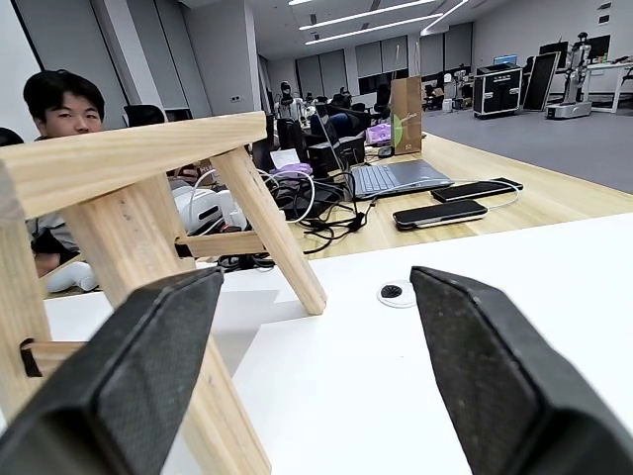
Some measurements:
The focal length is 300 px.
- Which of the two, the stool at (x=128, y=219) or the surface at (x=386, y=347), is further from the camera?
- The surface at (x=386, y=347) is the farther one.
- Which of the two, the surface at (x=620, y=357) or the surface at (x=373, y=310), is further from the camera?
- The surface at (x=373, y=310) is the farther one.
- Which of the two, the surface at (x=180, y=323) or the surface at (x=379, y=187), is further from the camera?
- The surface at (x=379, y=187) is the farther one.
